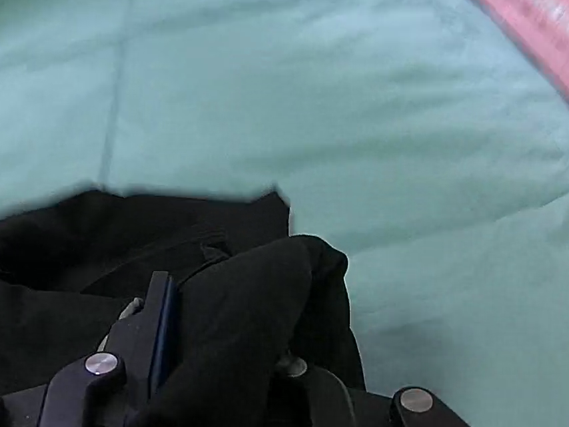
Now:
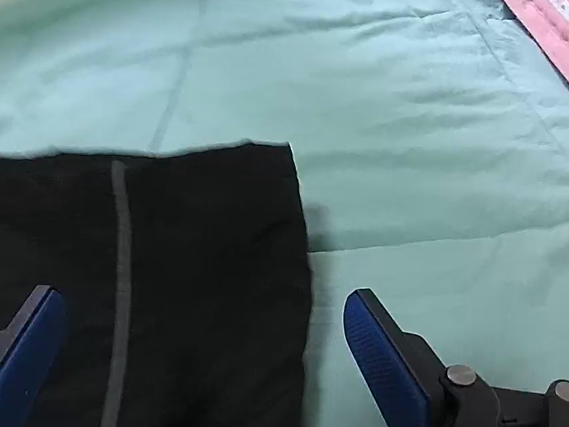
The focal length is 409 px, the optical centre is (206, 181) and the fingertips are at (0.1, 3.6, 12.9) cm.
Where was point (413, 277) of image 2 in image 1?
[423, 274]
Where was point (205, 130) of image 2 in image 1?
[161, 132]
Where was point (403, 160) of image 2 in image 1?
[388, 149]
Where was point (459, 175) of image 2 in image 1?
[447, 160]
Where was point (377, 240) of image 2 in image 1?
[380, 239]
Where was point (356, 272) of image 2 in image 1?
[367, 279]
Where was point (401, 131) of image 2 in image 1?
[378, 117]
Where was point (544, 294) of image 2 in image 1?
[546, 272]
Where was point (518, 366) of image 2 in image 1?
[533, 344]
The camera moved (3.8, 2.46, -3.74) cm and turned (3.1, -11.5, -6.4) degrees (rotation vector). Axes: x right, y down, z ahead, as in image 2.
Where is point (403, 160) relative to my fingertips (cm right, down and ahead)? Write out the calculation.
In image 1: (388, 149)
Lens distortion: large, but it mostly cancels out here
Corrected for the turn = (388, 149) rotated by (-3.1, 11.5, 6.4) degrees = (499, 197)
Parallax in x = 499 - 403 = 96 px
Pixels from centre = 499 - 206 = 293 px
Depth = (focal length * move right - pixels from centre * move ahead) / parallax = (409 * 3.8 - 293 * (-3.74)) / 96 = (1554.2 - (-1095.82)) / 96 = 2650.02 / 96 = 27.6 cm
Right of the camera ~ 14.5 cm
Down from the camera ~ -1.5 cm
From the fingertips = (right, down, depth) - fingertips = (14.5, -1.5, 27.6) - (0.1, 3.6, 12.9) = (14.4, -5.1, 14.7) cm
Between the fingers? no
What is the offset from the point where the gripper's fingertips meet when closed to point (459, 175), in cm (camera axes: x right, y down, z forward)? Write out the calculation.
In image 1: (447, 160)
Lens distortion: large, but it mostly cancels out here
Corrected for the turn = (447, 160) rotated by (-3.1, 11.5, 6.4) degrees = (574, 217)
Parallax in x = 574 - 459 = 115 px
Pixels from centre = 574 - 206 = 368 px
Depth = (focal length * move right - pixels from centre * move ahead) / parallax = (409 * 3.8 - 368 * (-3.74)) / 115 = (1554.2 - (-1376.32)) / 115 = 2930.52 / 115 = 25.5 cm
Right of the camera ~ 18.3 cm
Down from the camera ~ -0.4 cm
From the fingertips = (right, down, depth) - fingertips = (18.3, -0.4, 25.5) - (0.1, 3.6, 12.9) = (18.2, -4.0, 12.6) cm
Between the fingers? no
